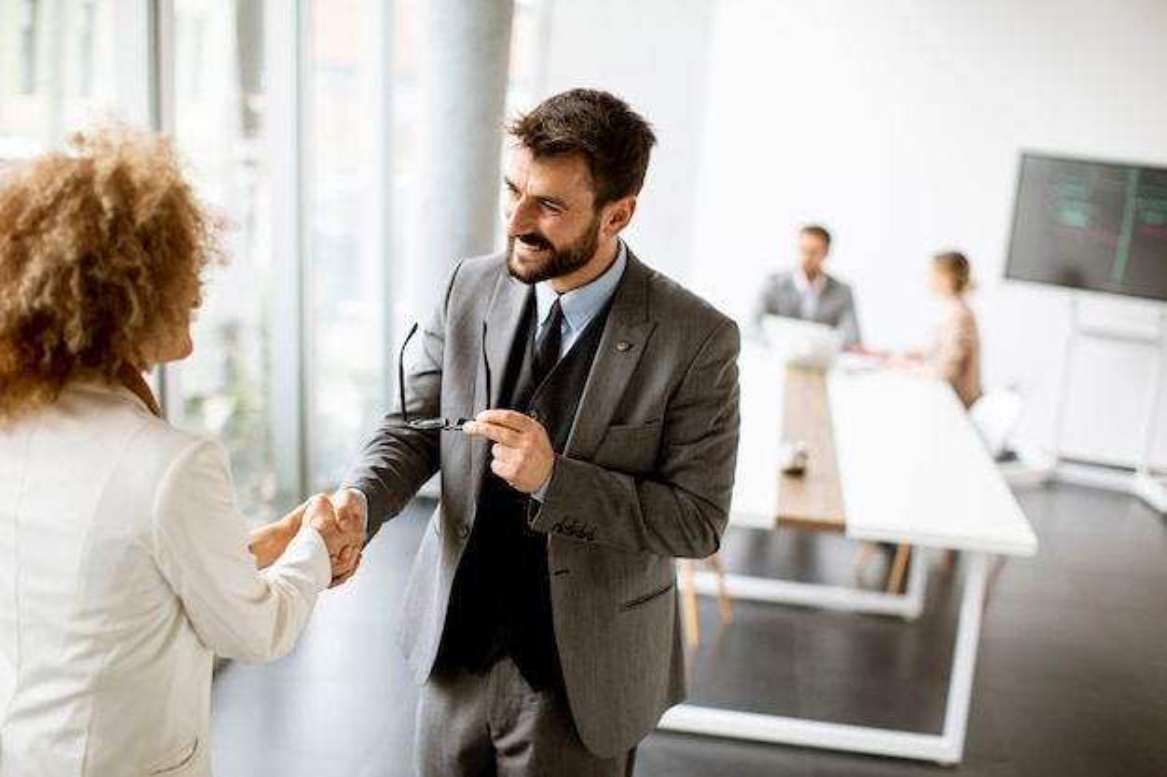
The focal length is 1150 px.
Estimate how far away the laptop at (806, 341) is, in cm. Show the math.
Edges: (762, 335), (841, 350)
True size: about 41.3 cm
Size in the image = sqrt((841 - 762)^2 + (350 - 335)^2) = 80 px
Depth = focal length * true size / size in the image = 1150 * 41.3 / 80 = 593.7 cm
